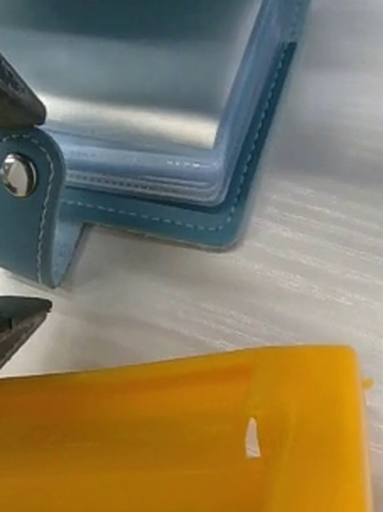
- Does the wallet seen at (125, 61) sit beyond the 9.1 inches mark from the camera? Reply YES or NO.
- NO
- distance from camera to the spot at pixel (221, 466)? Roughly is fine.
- About 4 inches
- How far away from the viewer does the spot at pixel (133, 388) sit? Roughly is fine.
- About 4 inches
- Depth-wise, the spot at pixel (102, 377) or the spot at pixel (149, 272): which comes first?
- The spot at pixel (102, 377)
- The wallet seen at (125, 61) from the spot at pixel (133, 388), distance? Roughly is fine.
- About 3 inches
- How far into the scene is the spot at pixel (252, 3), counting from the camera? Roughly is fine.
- About 6 inches
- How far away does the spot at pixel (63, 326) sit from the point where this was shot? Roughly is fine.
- About 6 inches
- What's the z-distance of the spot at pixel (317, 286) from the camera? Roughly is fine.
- About 6 inches
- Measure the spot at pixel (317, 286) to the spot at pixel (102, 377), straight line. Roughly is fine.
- About 2 inches
